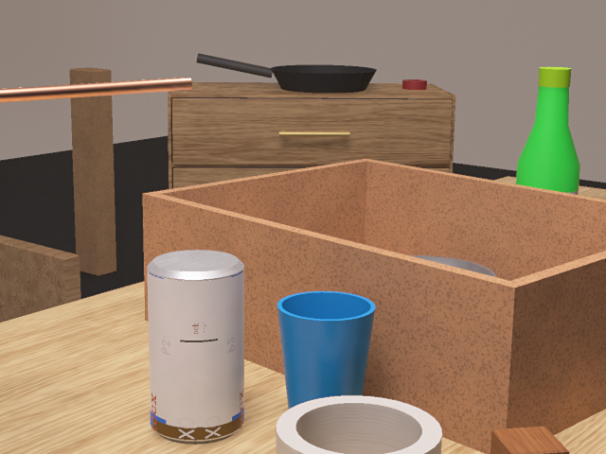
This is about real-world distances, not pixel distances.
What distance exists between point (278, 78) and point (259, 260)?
153.4cm

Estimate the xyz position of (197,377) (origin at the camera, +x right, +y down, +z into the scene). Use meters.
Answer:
(-0.070, 0.101, 0.703)

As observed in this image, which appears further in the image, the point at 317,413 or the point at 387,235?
the point at 387,235

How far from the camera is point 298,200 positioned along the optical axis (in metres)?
1.075

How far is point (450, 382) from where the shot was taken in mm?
723

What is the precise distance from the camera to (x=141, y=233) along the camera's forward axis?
4.231 m

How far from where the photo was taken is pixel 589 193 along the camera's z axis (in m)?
1.603

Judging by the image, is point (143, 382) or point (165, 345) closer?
point (165, 345)

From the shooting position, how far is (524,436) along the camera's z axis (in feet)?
2.091

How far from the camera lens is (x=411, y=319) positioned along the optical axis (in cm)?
74.0

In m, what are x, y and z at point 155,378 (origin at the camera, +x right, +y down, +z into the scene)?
(-0.100, 0.103, 0.716)

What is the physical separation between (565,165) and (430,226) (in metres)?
0.158

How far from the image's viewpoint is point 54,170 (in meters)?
5.567

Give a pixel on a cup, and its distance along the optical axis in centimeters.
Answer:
(324,344), 69.9 centimeters

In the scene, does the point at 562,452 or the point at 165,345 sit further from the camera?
the point at 165,345

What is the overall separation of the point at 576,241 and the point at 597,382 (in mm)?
222

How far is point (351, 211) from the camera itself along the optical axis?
1136 mm

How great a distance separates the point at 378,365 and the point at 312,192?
0.350 m
